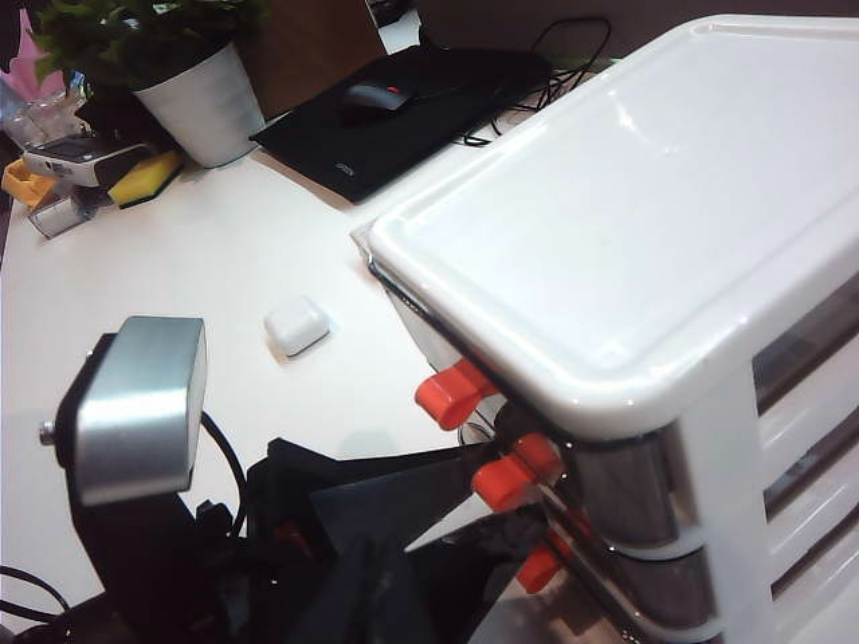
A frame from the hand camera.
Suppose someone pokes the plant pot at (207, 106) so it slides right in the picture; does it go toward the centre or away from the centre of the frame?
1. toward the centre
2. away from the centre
1.
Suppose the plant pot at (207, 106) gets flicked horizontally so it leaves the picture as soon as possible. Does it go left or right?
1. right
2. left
2.
